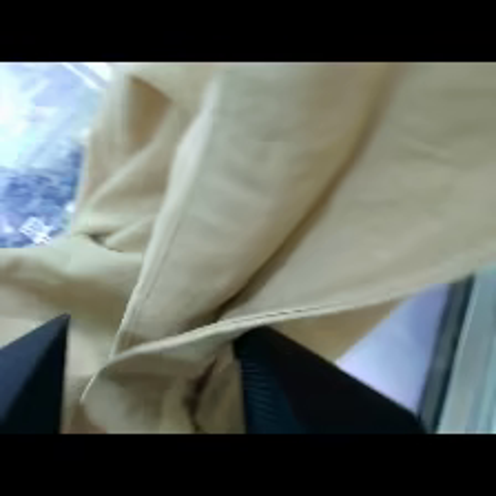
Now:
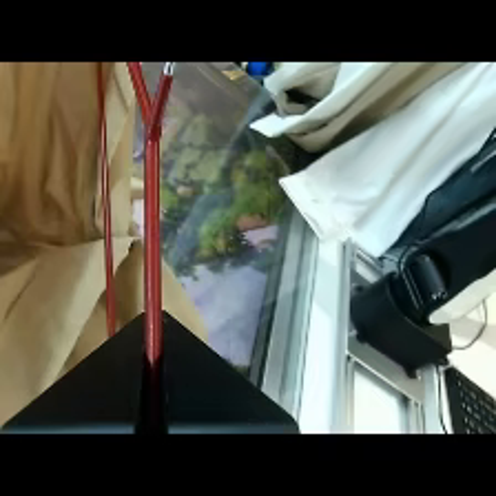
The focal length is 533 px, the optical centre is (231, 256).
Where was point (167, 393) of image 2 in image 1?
on the gripper
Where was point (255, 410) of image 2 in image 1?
on the gripper
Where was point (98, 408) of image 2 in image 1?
on the gripper
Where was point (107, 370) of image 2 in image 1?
on the gripper
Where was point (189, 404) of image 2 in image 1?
on the gripper
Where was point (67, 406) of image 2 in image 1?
on the gripper
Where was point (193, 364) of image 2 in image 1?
on the gripper
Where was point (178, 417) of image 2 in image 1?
on the gripper
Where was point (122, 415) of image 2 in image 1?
on the gripper
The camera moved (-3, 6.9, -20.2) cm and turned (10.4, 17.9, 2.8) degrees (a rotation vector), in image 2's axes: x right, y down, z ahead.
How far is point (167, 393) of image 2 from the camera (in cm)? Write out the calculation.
Same point in image 1: it moves with the camera, so can't triangulate
Estimated depth: about 11.2 cm
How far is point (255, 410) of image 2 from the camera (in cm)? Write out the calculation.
Same point in image 1: it moves with the camera, so can't triangulate
Estimated depth: about 10.1 cm
